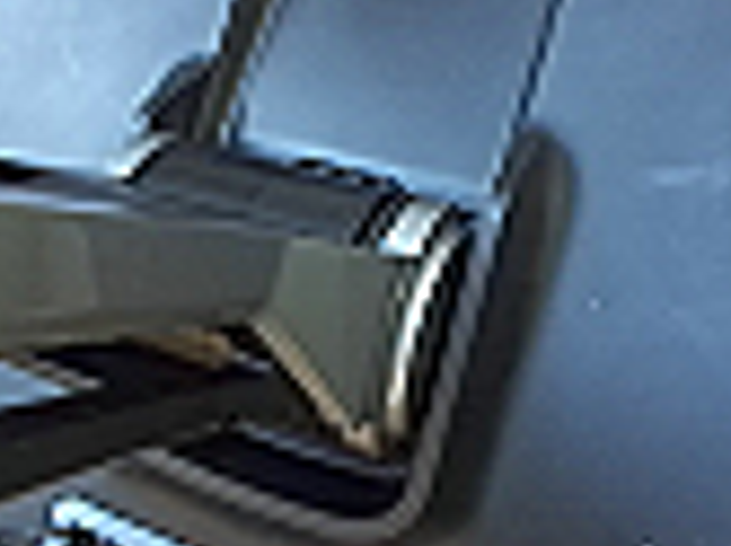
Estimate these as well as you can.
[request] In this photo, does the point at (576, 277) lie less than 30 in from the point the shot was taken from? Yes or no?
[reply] Yes
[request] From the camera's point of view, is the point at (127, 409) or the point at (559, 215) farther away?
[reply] point at (559, 215)
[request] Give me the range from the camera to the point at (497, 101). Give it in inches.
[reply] 17.4
